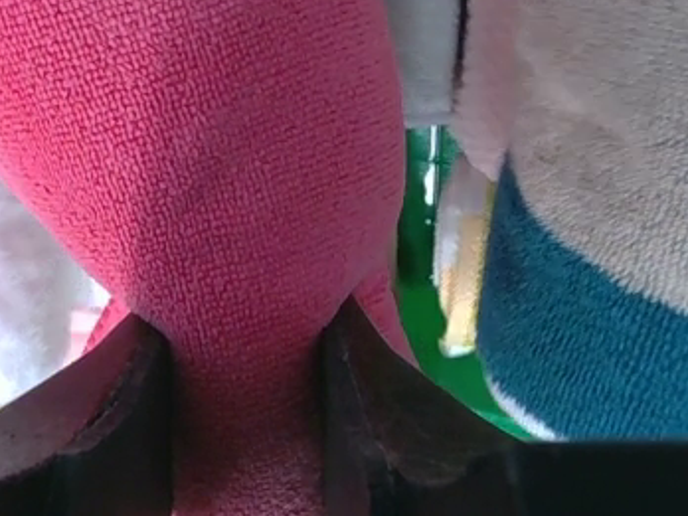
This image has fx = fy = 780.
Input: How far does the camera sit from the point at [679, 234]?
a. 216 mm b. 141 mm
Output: b.
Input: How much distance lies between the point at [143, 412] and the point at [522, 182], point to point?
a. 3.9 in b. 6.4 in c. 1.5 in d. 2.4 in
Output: a.
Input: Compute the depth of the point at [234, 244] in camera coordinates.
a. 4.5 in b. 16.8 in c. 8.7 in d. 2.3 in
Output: a.
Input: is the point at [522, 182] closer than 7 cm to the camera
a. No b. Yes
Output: a.
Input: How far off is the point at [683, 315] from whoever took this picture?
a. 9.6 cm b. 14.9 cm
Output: b.
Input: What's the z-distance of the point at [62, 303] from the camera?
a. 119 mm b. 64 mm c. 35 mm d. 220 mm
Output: d.
